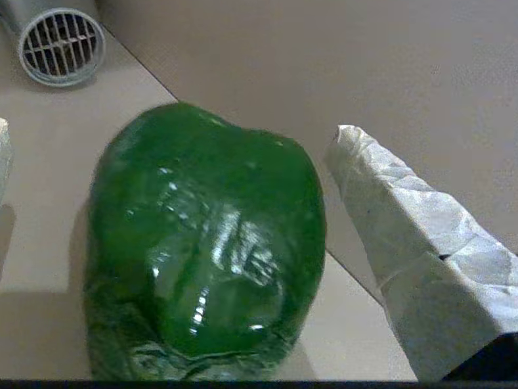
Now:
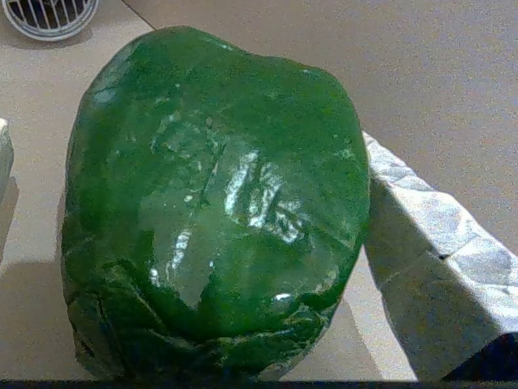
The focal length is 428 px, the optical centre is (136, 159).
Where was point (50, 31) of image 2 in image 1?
[60, 78]
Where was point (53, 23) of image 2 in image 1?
[63, 71]
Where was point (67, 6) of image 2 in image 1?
[76, 57]
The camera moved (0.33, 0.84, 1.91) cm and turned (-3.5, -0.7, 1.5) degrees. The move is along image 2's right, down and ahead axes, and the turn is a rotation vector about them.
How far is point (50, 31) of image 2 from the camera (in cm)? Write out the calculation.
Match in image 1: (60, 78)
Lens distortion: small
Without the rotation = (60, 78) rotated by (3.5, 0.7, -1.5) degrees = (62, 53)
Parallax in y = 53 − 31 = 22 px
Pixels from centre = 53 − 159 = -106 px
Depth = (focal length × move down − pixels from centre × move ahead) ÷ parallax = (428 × 0.84 − (-106) × 1.91) ÷ 22 = (359.52 − (-202.46)) ÷ 22 = 561.98 ÷ 22 = 25.5 cm
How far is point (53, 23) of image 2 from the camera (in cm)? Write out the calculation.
Match in image 1: (63, 71)
Lens distortion: small
Without the rotation = (63, 71) rotated by (3.5, 0.7, -1.5) degrees = (65, 45)
Parallax in y = 45 − 23 = 22 px
Pixels from centre = 45 − 159 = -114 px
Depth = (focal length × move down − pixels from centre × move ahead) ÷ parallax = (428 × 0.84 − (-114) × 1.91) ÷ 22 = (359.52 − (-217.74)) ÷ 22 = 577.26 ÷ 22 = 26.2 cm
